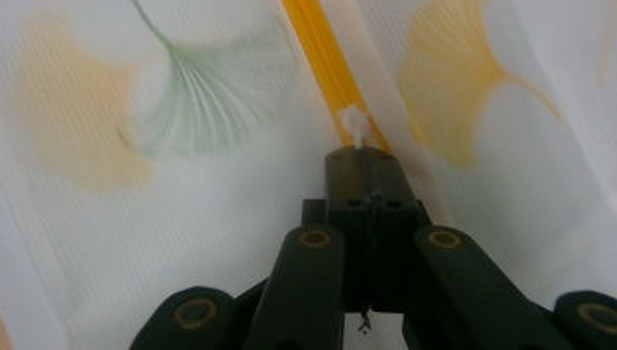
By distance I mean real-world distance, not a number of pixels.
The point at (103, 276) and the point at (174, 75) sit about 0.07 m from each other.
The nearer to the camera, of the point at (309, 333) and the point at (174, 75), is the point at (309, 333).
The point at (165, 201) and the point at (543, 111) sit about 0.13 m from each other.
The z-distance from the camera to the point at (543, 111) is 0.13 m.
The point at (96, 255) lies at roughly 0.12 m from the camera.
The point at (406, 97) has a depth from the camera of 0.11 m.
Judging by eye, the point at (103, 276) is 0.12 m from the camera.
